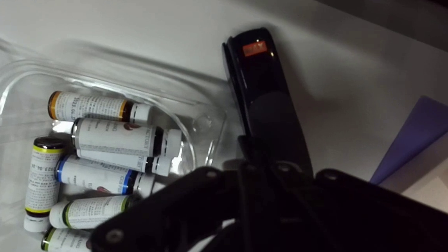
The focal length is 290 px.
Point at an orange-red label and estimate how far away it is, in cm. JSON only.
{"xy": [255, 48], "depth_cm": 18.7}
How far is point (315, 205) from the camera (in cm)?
9.5
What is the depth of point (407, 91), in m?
0.235
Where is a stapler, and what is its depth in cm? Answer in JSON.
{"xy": [257, 79], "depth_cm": 18.6}
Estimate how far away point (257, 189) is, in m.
0.103
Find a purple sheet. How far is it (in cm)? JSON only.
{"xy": [415, 137], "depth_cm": 24.0}
